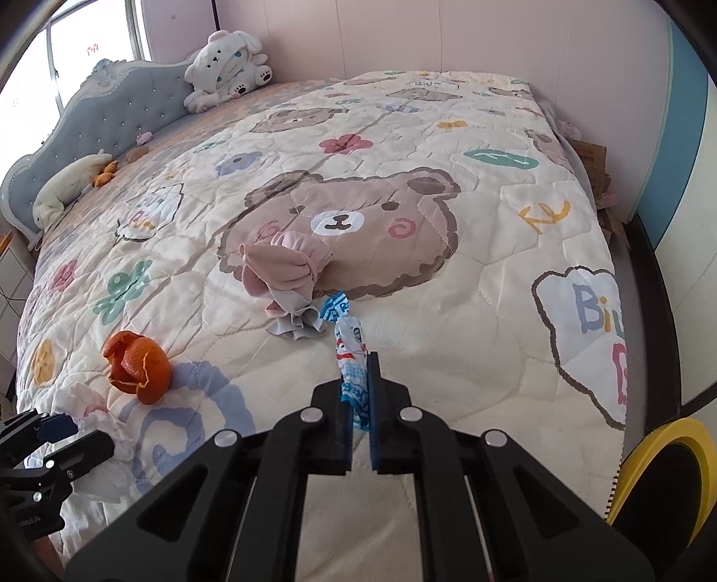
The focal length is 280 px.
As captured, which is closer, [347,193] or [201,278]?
[201,278]

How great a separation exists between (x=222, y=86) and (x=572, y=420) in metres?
2.235

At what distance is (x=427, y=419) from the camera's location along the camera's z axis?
3.01 inches

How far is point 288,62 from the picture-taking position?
1354 millimetres

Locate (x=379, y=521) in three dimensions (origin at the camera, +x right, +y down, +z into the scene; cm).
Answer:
(0.9, 10.2, 8.9)

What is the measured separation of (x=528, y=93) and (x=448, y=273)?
114.8 cm

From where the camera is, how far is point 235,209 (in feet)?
0.893

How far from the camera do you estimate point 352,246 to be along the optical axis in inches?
8.22

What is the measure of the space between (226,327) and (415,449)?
0.152 meters

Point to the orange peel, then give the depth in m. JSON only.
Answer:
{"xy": [139, 367], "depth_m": 0.130}

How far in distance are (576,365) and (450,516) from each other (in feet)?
0.483

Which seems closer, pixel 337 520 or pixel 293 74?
pixel 337 520

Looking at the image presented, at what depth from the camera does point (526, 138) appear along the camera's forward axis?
1.205 ft

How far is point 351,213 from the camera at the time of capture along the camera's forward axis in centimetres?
23.7

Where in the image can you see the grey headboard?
(90, 117)

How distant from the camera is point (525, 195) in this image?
0.802ft

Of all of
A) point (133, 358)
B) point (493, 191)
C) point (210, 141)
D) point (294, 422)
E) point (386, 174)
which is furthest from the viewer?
point (210, 141)

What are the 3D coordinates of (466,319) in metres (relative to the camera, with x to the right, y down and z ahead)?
(0.065, 0.018, 0.160)

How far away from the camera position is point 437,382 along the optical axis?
136 millimetres
